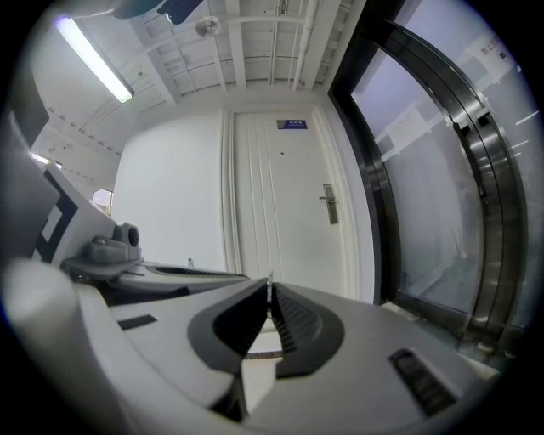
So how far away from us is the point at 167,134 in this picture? 94.1cm
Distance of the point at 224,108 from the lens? 99.7cm
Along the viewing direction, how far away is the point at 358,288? 82.5cm
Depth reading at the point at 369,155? 91.0cm
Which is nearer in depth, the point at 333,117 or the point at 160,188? the point at 160,188
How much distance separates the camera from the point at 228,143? 94.3cm
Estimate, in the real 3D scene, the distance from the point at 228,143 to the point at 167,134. 71.1cm
